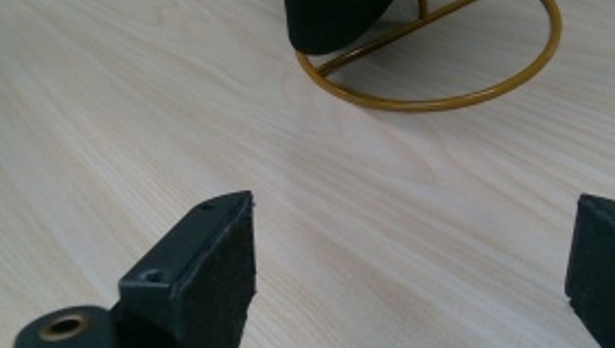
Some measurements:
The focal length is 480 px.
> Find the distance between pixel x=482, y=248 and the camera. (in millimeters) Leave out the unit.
182
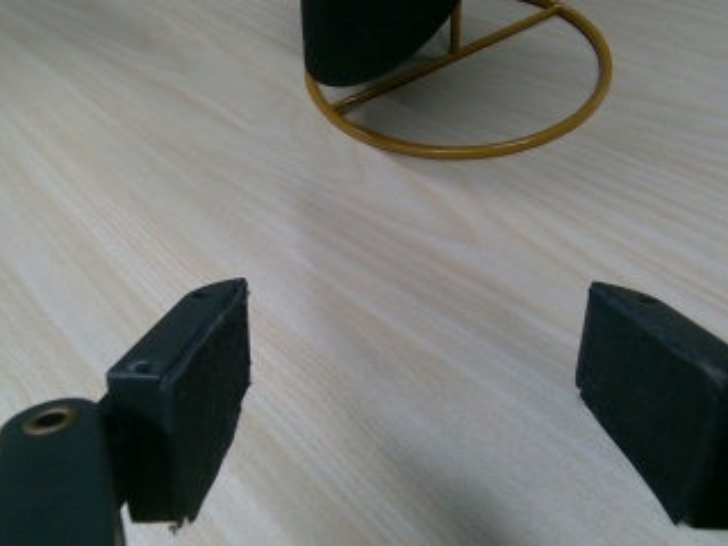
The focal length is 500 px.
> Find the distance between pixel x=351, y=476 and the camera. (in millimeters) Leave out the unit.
147
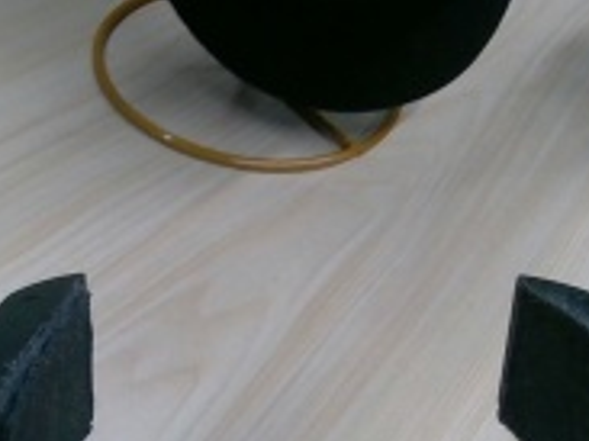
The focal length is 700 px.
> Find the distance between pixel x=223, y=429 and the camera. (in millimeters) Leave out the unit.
227
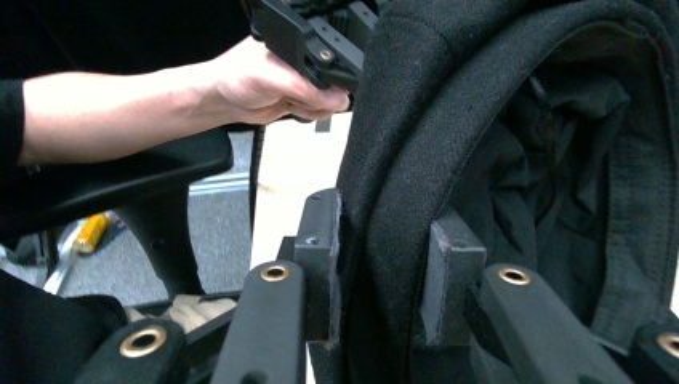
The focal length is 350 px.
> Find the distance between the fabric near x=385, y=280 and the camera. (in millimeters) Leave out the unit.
81
